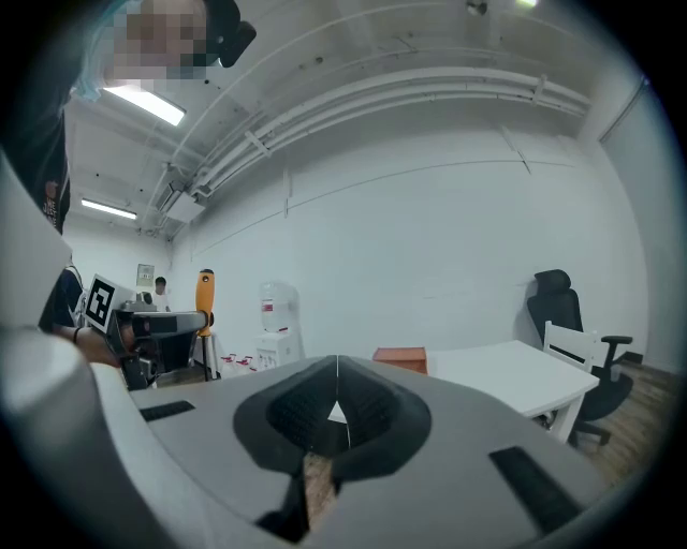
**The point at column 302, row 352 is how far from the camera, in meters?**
around 1.414 meters

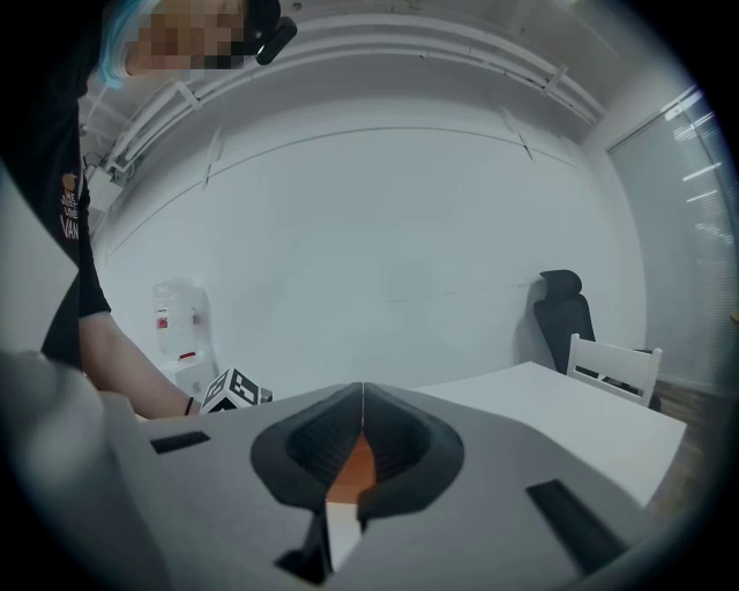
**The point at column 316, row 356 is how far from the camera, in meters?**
around 0.815 meters

